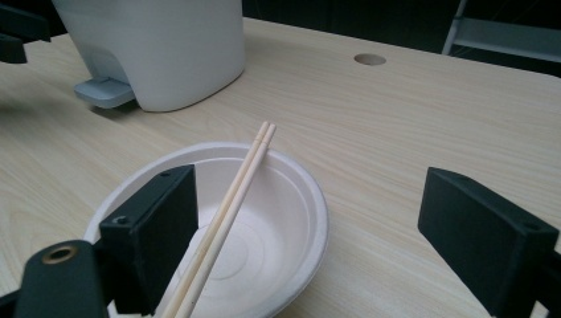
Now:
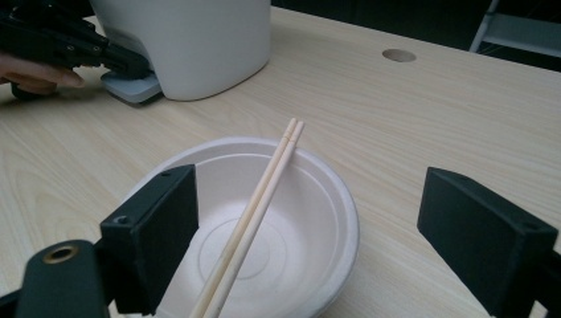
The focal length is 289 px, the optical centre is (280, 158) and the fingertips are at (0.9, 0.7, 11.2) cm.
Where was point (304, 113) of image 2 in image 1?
[279, 117]
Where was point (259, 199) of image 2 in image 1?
[232, 199]
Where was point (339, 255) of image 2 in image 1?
[310, 246]
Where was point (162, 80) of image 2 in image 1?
[137, 92]
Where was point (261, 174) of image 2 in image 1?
[234, 176]
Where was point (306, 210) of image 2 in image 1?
[280, 208]
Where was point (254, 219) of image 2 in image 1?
[227, 218]
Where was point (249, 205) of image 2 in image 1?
[222, 205]
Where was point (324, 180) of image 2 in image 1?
[296, 178]
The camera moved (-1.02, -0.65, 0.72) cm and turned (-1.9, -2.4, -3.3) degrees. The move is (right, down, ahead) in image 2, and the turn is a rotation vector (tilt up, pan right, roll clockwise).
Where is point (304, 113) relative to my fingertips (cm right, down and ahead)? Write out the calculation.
In image 1: (279, 117)
Lens distortion: small
With the camera's turn undone = (279, 117) rotated by (1.9, 2.4, 3.3) degrees = (294, 107)
Parallax in x = 294 − 304 = -10 px
Pixels from centre = 294 − 280 = 14 px
Depth = (focal length × move right − pixels from centre × move ahead) ÷ parallax = (289 × (-1.02) − 14 × 0.72) ÷ (-10) = (-294.78 − 10.08) ÷ (-10) = -304.86 ÷ (-10) = 30.5 cm
Right of the camera = (x − centre x) × depth ÷ focal length = (304 − 280) × 30.5 ÷ 289 = 2.5 cm
Down from the camera = (y − centre y) × depth ÷ focal length = (113 − 158) × 30.5 ÷ 289 = -4.7 cm
Offset = (right, down, depth) − fingertips = (2.5, -4.7, 30.5) − (0.9, 0.7, 11.2) = (1.6, -5.4, 19.3) cm
Would the fingertips close on that exact spot? no
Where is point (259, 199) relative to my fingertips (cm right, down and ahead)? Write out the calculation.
In image 1: (232, 199)
Lens distortion: small
With the camera's turn undone = (232, 199) rotated by (1.9, 2.4, 3.3) degrees = (243, 187)
Parallax in x = 243 − 259 = -16 px
Pixels from centre = 243 − 280 = -37 px
Depth = (focal length × move right − pixels from centre × move ahead) ÷ parallax = (289 × (-1.02) − (-37) × 0.72) ÷ (-16) = (-294.78 − (-26.64)) ÷ (-16) = -268.14 ÷ (-16) = 16.8 cm
Right of the camera = (x − centre x) × depth ÷ focal length = (259 − 280) × 16.8 ÷ 289 = -1.2 cm
Down from the camera = (y − centre y) × depth ÷ focal length = (199 − 158) × 16.8 ÷ 289 = 2.4 cm
Offset = (right, down, depth) − fingertips = (-1.2, 2.4, 16.8) − (0.9, 0.7, 11.2) = (-2.1, 1.7, 5.6) cm
Would the fingertips close on that exact spot? no
